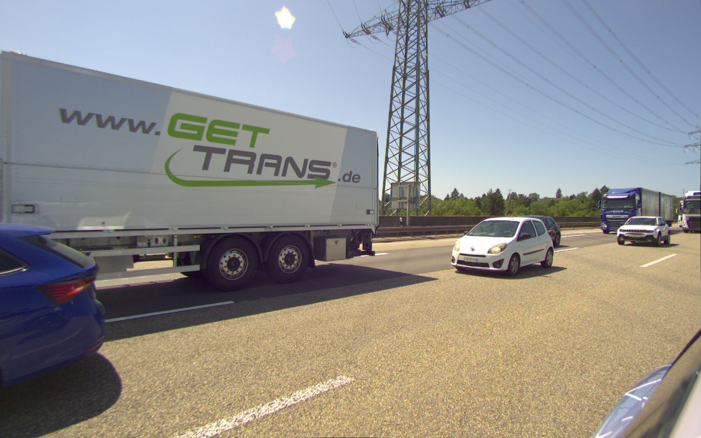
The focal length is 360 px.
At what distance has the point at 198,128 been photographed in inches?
260

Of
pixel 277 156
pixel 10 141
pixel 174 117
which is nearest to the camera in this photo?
pixel 10 141

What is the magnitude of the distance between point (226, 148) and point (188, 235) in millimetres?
1775

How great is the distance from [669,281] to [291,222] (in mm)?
8682

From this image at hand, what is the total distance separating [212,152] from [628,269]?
11.2 m

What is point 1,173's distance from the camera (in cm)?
494

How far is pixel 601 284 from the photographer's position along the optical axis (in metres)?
7.77

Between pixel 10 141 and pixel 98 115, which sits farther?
pixel 98 115

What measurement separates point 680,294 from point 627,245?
13990mm

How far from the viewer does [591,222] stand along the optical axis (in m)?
44.4

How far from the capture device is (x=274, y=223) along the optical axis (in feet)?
25.1

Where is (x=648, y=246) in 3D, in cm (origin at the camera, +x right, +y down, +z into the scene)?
(1499, 150, 1797)

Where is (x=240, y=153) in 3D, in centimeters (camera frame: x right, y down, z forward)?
(-207, -117, 714)

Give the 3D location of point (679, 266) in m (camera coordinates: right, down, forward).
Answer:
(9.75, 1.47, 10.60)

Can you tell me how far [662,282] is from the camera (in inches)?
320

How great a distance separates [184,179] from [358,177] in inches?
166

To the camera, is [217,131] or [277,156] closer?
[217,131]

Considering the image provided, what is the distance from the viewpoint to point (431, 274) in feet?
30.3

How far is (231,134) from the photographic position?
703cm

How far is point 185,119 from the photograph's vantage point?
649cm

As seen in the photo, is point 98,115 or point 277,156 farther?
point 277,156

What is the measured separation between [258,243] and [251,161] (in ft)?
5.98

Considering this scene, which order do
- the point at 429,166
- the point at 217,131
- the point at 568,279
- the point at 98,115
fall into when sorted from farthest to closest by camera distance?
1. the point at 429,166
2. the point at 568,279
3. the point at 217,131
4. the point at 98,115
